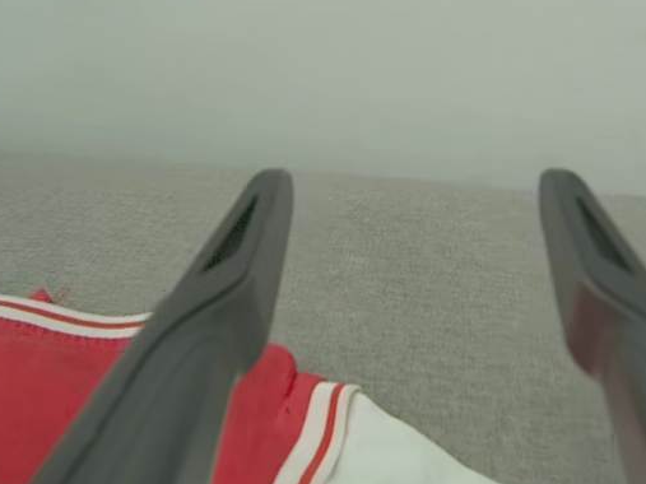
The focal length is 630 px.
Depth order question: does the spot at column 283, row 101 come after the spot at column 591, row 45 going away from the camera?
A: No
B: Yes
Answer: B
Could you work out the distance between the spot at column 357, row 294 and the spot at column 333, row 392?
A: 97 millimetres
B: 68 millimetres
Answer: B
Checking: how far is the spot at column 333, row 392 from my camera right now?
A: 122 millimetres
B: 60 millimetres
C: 248 millimetres
Answer: C
Find the depth of the spot at column 357, row 294.
A: 618 millimetres
B: 307 millimetres
Answer: B
Compared with the spot at column 89, row 12, is the spot at column 42, row 201 closer to the camera?
A: No
B: Yes
Answer: B
Compute the depth of the spot at column 258, row 22 in camera coordinates.
A: 186 millimetres
B: 321 millimetres
C: 554 millimetres
Answer: C
